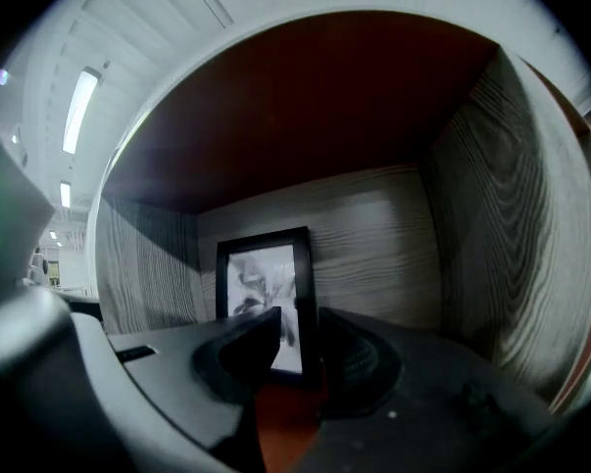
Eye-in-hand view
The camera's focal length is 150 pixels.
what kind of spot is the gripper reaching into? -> a wood-grain shelf compartment
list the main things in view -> black-framed picture, wood-grain cubby, gripper, ceiling lights
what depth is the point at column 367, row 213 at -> 13.8 centimetres
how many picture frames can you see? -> There is one picture frame.
